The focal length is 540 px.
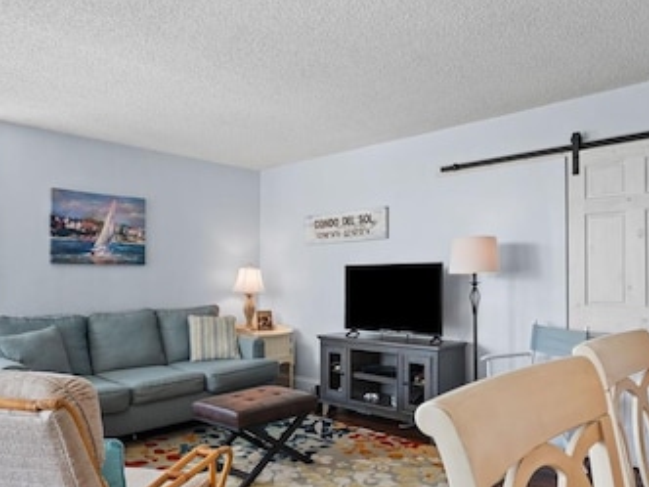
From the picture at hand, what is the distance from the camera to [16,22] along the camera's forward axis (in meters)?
2.67

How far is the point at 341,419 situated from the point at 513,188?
2324mm

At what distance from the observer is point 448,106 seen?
399cm

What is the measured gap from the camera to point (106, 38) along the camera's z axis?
2.83 m

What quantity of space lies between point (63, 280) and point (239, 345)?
1560mm

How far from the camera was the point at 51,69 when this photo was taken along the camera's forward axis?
3229 millimetres

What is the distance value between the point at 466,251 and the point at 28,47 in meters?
2.95

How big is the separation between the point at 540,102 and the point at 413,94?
0.94m

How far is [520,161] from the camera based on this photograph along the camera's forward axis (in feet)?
13.4

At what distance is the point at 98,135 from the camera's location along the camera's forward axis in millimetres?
4677

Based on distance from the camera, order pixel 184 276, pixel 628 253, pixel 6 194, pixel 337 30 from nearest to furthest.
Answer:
pixel 337 30 < pixel 628 253 < pixel 6 194 < pixel 184 276

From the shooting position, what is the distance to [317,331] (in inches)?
215

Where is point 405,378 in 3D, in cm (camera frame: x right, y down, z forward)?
(64, 108, 422)

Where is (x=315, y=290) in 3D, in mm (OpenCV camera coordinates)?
(-89, 490, 5492)

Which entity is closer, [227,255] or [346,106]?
[346,106]

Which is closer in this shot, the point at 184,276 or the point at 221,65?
the point at 221,65

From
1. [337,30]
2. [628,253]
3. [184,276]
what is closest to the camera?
[337,30]

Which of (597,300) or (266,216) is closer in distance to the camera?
(597,300)

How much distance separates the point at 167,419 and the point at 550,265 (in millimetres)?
3030

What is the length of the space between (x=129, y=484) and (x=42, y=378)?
95 centimetres

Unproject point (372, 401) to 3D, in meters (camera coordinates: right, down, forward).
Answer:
(0.40, 1.32, 4.42)

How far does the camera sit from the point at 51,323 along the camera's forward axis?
420 centimetres

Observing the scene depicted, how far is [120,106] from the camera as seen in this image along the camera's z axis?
3904 millimetres
